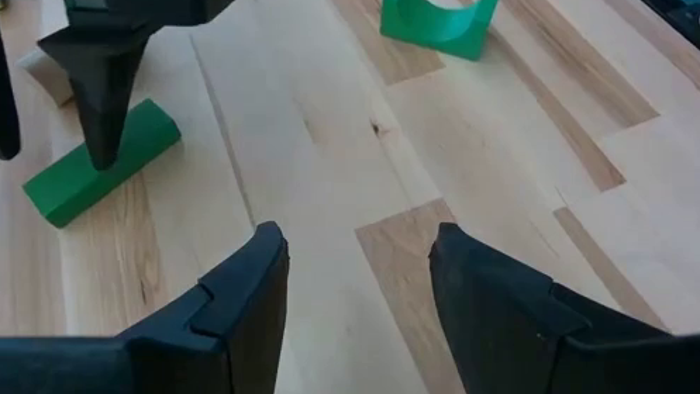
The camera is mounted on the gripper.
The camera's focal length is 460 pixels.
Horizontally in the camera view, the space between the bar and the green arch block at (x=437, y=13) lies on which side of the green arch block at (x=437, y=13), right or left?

Left

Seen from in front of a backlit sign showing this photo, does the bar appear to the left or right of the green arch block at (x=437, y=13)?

Left

